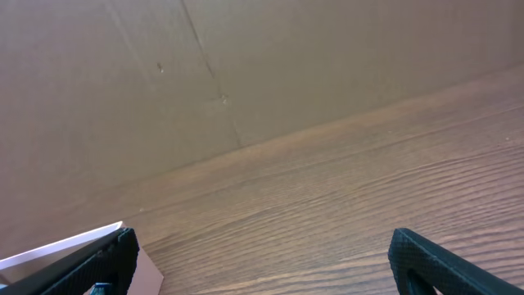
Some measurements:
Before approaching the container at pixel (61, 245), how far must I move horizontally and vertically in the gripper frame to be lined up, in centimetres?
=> 24.7 centimeters left, then 17.6 centimeters down
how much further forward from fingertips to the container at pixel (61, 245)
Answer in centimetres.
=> About 17.3 centimeters
